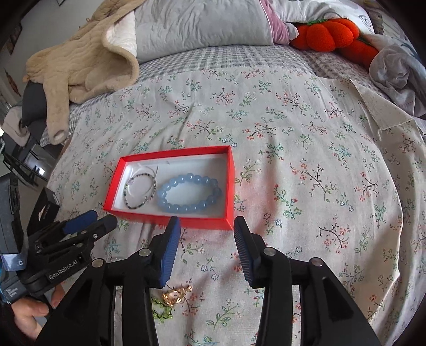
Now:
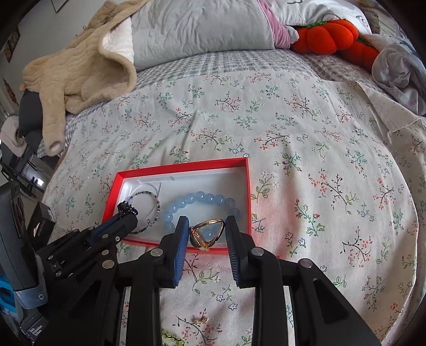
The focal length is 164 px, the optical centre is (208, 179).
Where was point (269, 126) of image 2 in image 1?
[258, 119]
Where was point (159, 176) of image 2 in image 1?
[157, 160]
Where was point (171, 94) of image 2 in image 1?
[171, 88]
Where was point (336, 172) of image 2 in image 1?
[317, 162]
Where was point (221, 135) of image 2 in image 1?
[213, 126]
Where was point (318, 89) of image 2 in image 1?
[310, 86]
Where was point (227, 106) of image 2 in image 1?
[221, 99]
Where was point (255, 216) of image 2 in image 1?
[238, 197]
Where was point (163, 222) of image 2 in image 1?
[158, 198]
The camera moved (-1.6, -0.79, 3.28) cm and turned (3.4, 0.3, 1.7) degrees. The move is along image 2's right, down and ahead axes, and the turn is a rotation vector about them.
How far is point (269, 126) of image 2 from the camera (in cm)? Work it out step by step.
In image 1: (258, 119)
Lens distortion: too large to triangulate
Depth ~ 27.3 cm
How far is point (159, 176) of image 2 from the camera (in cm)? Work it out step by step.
In image 1: (157, 160)
Lens distortion: small
With the camera's turn undone = (157, 160) rotated by (-3.4, -0.3, -1.7) degrees = (156, 171)
Parallax in y = 171 - 176 = -5 px, too small to triangulate
Depth ~ 20.2 cm
